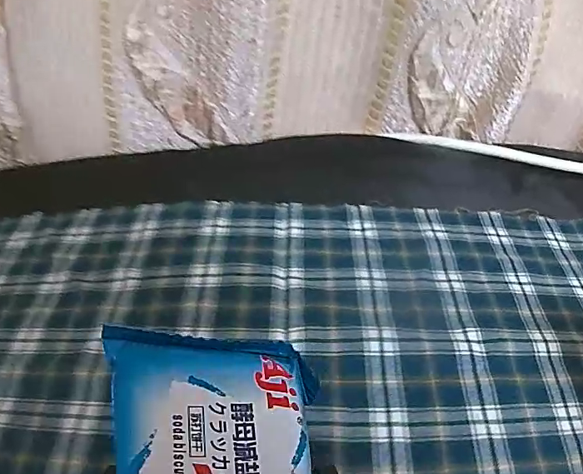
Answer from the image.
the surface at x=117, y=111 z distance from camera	316 mm
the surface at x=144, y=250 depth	252 mm
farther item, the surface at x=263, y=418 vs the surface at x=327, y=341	the surface at x=327, y=341
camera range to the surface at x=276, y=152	326 mm
